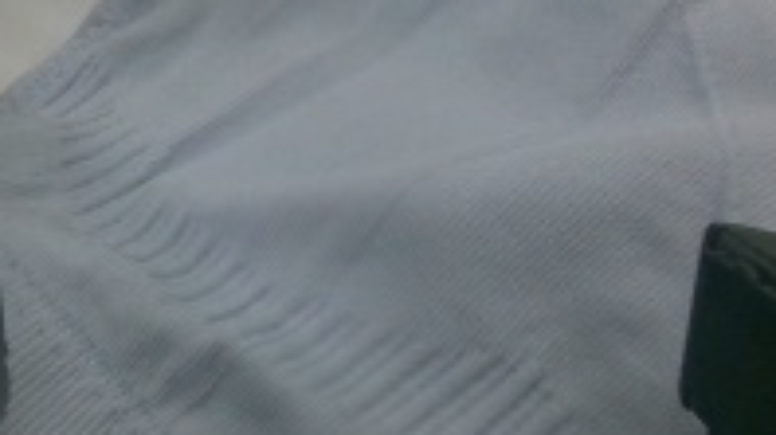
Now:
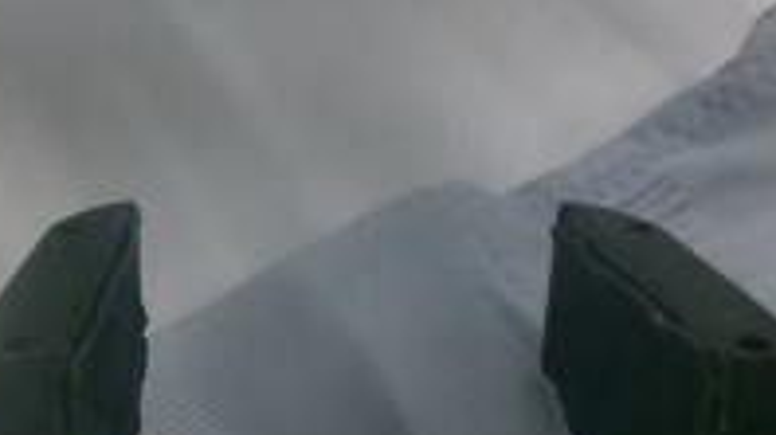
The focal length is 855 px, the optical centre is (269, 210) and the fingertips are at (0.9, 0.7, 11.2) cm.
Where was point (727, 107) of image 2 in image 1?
out of view
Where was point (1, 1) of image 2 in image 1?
out of view
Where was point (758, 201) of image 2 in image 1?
[162, 59]
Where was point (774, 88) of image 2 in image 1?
out of view
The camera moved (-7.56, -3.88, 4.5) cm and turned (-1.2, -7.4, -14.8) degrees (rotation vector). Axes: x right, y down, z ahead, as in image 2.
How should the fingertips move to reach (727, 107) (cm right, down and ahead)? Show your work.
In image 1: out of view, so can't triangulate
Depth: about 15.2 cm
Right of the camera = (x - centre x) * depth / focal length = (727 - 269) * 15.2 / 855 = 8.1 cm
Down from the camera = (y - centre y) * depth / focal length = (107 - 210) * 15.2 / 855 = -1.8 cm
From the fingertips = (right, down, depth) - fingertips = (8.1, -1.8, 15.2) - (0.9, 0.7, 11.2) = (7.2, -2.5, 4.0) cm
Would the fingertips close on that exact spot? no
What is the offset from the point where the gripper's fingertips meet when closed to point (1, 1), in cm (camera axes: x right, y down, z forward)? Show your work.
In image 1: out of view, so can't triangulate
Depth: about 19.7 cm
Right of the camera = (x - centre x) * depth / focal length = (1 - 269) * 19.7 / 855 = -6.2 cm
Down from the camera = (y - centre y) * depth / focal length = (1 - 210) * 19.7 / 855 = -4.8 cm
From the fingertips = (right, down, depth) - fingertips = (-6.2, -4.8, 19.7) - (0.9, 0.7, 11.2) = (-7.1, -5.5, 8.5) cm
Would the fingertips close on that exact spot? no
